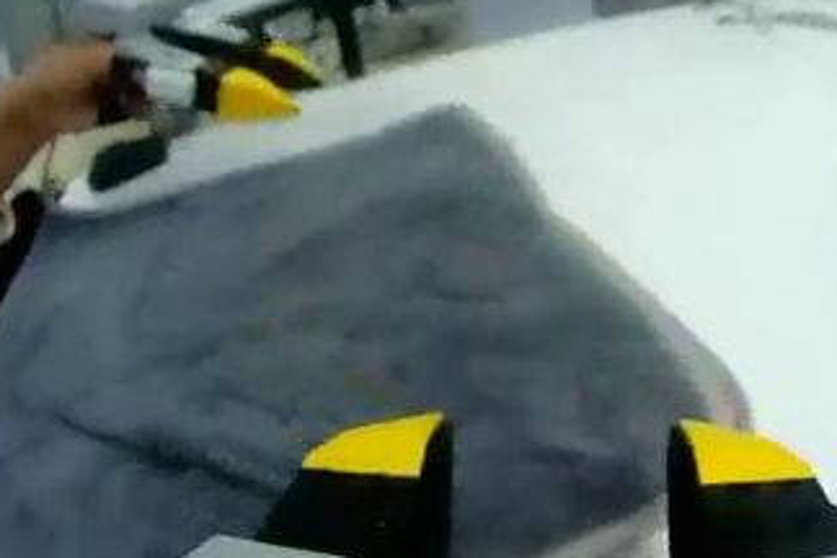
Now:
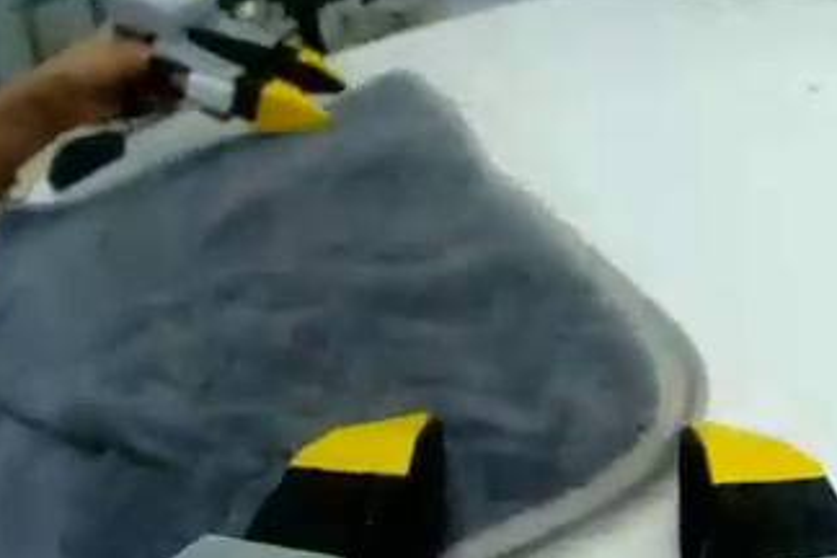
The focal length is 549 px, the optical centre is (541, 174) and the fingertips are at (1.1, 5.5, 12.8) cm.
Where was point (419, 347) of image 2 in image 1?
[471, 373]
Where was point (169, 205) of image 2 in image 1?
[222, 218]
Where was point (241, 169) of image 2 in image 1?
[294, 188]
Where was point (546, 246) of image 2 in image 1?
[599, 283]
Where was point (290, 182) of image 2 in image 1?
[343, 206]
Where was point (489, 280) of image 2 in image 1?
[545, 313]
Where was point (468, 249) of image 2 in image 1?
[524, 282]
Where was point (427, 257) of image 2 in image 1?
[481, 287]
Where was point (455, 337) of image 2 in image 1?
[510, 365]
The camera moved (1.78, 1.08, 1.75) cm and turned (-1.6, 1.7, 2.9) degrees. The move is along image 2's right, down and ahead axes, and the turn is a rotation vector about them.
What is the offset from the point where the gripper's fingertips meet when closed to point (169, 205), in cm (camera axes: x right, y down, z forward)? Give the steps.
In image 1: (222, 218)
Lens distortion: too large to triangulate
Depth by eye ≈ 26.2 cm
Right of the camera ≈ -21.4 cm
Down from the camera ≈ 1.8 cm
From the fingertips = (right, down, depth) - fingertips = (-21.4, 1.8, 26.2) - (1.1, 5.5, 12.8) = (-22.5, -3.7, 13.4) cm
If I closed now, would that point be between the fingertips? no
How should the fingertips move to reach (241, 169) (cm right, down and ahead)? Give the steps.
In image 1: (294, 188)
Lens distortion: too large to triangulate
Depth by eye ≈ 28.7 cm
Right of the camera ≈ -17.6 cm
Down from the camera ≈ -0.3 cm
From the fingertips = (right, down, depth) - fingertips = (-17.6, -0.3, 28.7) - (1.1, 5.5, 12.8) = (-18.7, -5.8, 15.9) cm
If I closed now, would that point be between the fingertips? no
